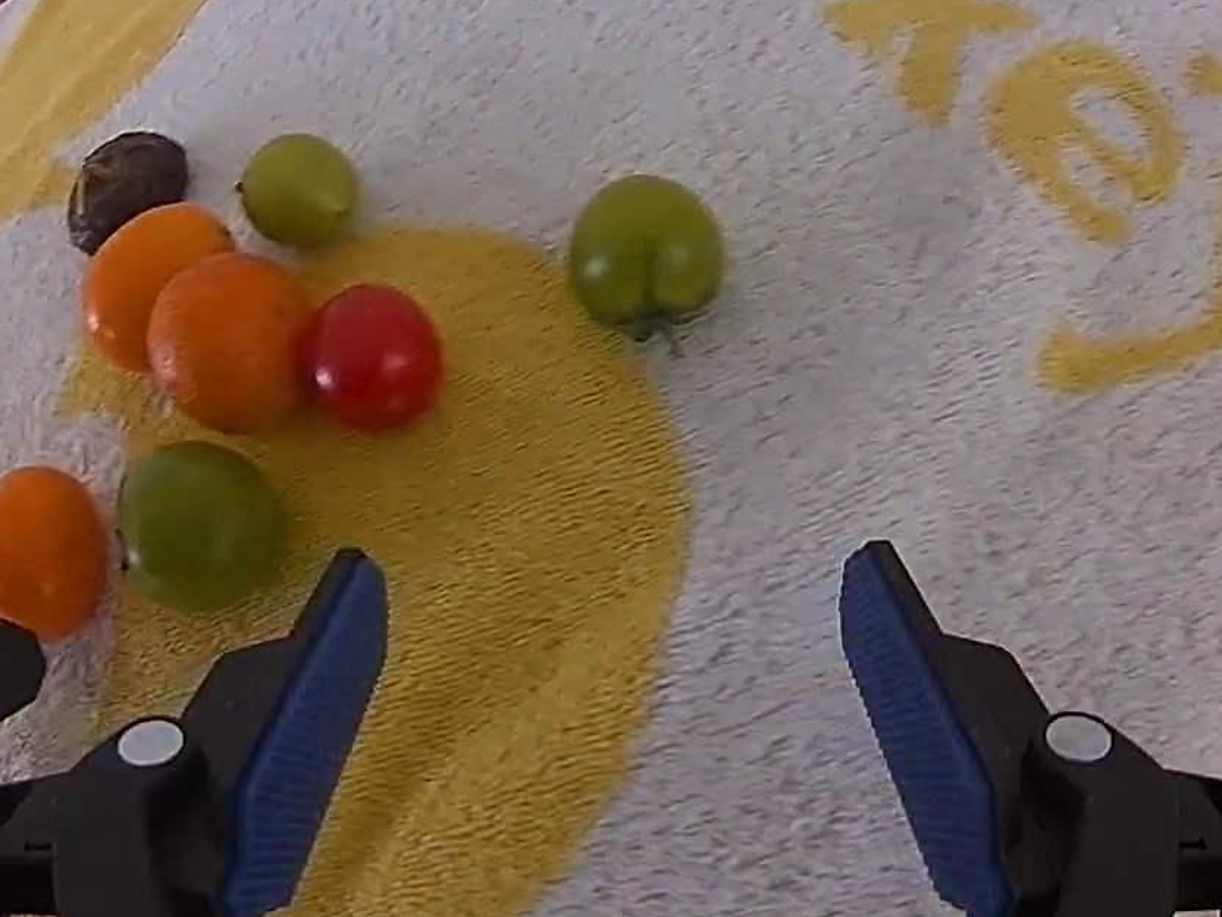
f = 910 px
If you covered the half of the photo that does show the orange fruit @ column 169, row 238, which half would stay visible, right or left?
(A) right
(B) left

(A) right

To correct an aim that landed on the green tomato @ column 642, row 265 when the orange fruit @ column 169, row 238 was the target, which way in the image should it move, right or left?
(A) right
(B) left

(B) left

Once the image is turned upside down by a half-turn rotation, is the green fruit @ column 201, row 523 on the right or left of the green tomato @ column 642, row 265?
(A) right
(B) left

(A) right

A curtain is raised over the photo from its bottom edge. Which of the green fruit @ column 201, row 523 or the orange fruit @ column 169, row 238 gets covered first?
(A) the orange fruit
(B) the green fruit

(B) the green fruit

